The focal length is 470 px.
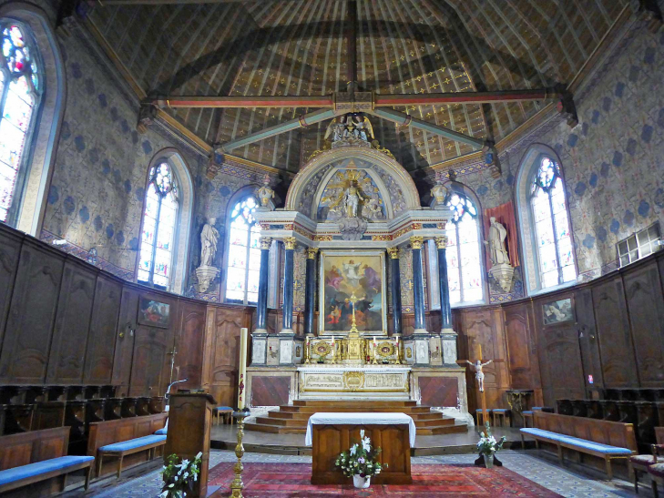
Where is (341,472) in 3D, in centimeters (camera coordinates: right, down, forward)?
(13, 316, 671)

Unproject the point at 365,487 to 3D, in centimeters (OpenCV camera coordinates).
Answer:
(46, 322, 639)

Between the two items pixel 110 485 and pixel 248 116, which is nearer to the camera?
pixel 110 485

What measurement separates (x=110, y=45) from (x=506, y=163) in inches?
459

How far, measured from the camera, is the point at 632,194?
1008 cm

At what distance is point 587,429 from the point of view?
26.5 feet

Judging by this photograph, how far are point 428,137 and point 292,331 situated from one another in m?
8.20

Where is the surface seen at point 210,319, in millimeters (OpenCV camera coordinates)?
(-3722, 2156, 14543)

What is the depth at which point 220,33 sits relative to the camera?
14.0m

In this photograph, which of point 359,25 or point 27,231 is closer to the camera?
point 27,231

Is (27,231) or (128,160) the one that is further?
(128,160)

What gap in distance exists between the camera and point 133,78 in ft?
39.8

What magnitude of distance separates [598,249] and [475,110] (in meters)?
6.32

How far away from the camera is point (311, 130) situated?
1736 cm

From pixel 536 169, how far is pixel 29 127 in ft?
43.1

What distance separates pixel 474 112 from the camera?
15.5 meters

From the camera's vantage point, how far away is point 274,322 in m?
15.5

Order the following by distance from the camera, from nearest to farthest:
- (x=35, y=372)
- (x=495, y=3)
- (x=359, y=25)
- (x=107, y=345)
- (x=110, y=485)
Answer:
(x=110, y=485) < (x=35, y=372) < (x=107, y=345) < (x=495, y=3) < (x=359, y=25)

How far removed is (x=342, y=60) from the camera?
16251 millimetres

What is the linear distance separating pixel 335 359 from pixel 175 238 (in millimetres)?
6130

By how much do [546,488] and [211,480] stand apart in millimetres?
4659

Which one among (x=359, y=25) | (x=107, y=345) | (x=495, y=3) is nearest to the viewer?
(x=107, y=345)

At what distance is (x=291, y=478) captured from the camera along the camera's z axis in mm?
6968
